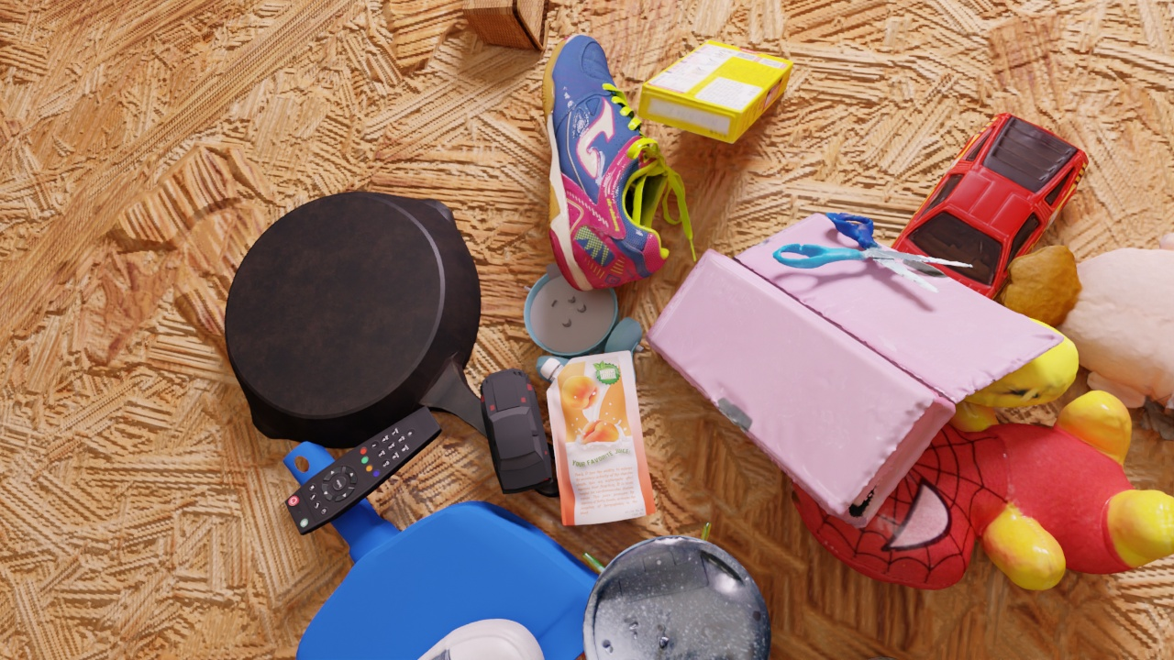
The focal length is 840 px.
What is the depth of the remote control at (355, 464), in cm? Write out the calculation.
Edges: (294, 521), (432, 414)
True span parallel to the image plane ≈ 12.9 cm
Apparent span = √((432 − 294)² + (521 − 414)²) = 175 px
Distance from the camera = focal length × true span ÷ apparent span = 840 × 12.9 ÷ 175 = 61.9 cm
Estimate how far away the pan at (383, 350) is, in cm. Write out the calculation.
Edges: (233, 373), (525, 373)
True span parallel to the image plane ≈ 23.6 cm
Apparent span = 525 − 233 = 292 px
Distance from the camera = focal length × true span ÷ apparent span = 840 × 23.6 ÷ 292 = 67.9 cm
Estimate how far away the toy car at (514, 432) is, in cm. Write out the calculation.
Edges: (508, 369), (540, 493)
True span parallel to the image plane ≈ 9.5 cm
Apparent span = √((540 − 508)² + (493 − 369)²) = 128 px
Distance from the camera = focal length × true span ÷ apparent span = 840 × 9.5 ÷ 128 = 62.3 cm
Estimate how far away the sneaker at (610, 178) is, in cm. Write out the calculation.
Edges: (583, 35), (630, 282)
True span parallel to the image plane ≈ 19.7 cm
Apparent span = √((630 − 583)² + (282 − 35)²) = 251 px
Distance from the camera = focal length × true span ÷ apparent span = 840 × 19.7 ÷ 251 = 65.9 cm
